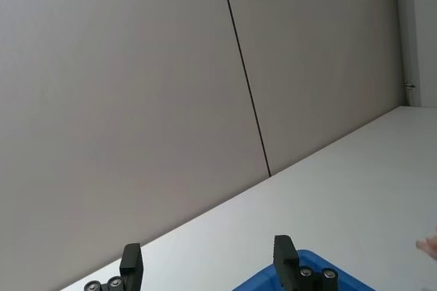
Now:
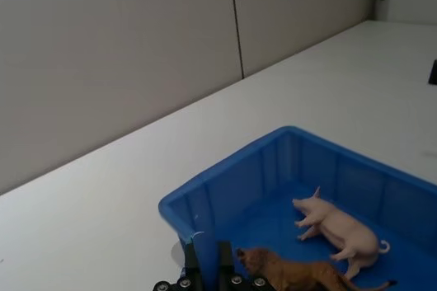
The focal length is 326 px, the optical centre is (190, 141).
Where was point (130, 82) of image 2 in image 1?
[153, 190]
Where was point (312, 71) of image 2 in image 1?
[341, 166]
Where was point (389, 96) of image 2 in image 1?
[427, 197]
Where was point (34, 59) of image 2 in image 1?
[61, 177]
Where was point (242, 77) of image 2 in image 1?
[269, 174]
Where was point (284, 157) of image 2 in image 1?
hidden
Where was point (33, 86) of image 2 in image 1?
[60, 201]
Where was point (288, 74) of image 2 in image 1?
[316, 171]
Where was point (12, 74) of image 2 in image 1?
[42, 192]
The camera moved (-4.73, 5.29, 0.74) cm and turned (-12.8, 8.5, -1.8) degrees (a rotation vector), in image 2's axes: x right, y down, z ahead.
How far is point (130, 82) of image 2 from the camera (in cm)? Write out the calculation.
In image 1: (153, 190)
Lens distortion: small
Without the rotation = (153, 190) rotated by (12.8, -8.5, 1.8) degrees = (103, 115)
Disparity in y = 115 − 82 = 33 px
Pixels from centre = 115 − 141 = -26 px
Depth = (focal length × move down − pixels from centre × move ahead) / disparity = (326 × 5.29 − (-26) × 0.74) / 33 = (1724.54 − (-19.24)) / 33 = 1743.78 / 33 = 52.8 cm
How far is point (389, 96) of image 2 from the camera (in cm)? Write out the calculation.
In image 1: (427, 197)
Lens distortion: small
Without the rotation = (427, 197) rotated by (12.8, -8.5, 1.8) degrees = (357, 128)
Disparity in x = 357 − 389 = -32 px
Pixels from centre = 357 − 190 = 167 px
Depth = (focal length × move right − pixels from centre × move ahead) / disparity = (326 × (-4.73) − 167 × 0.74) / (-32) = (-1541.98 − 123.58) / (-32) = -1665.56 / (-32) = 52.0 cm
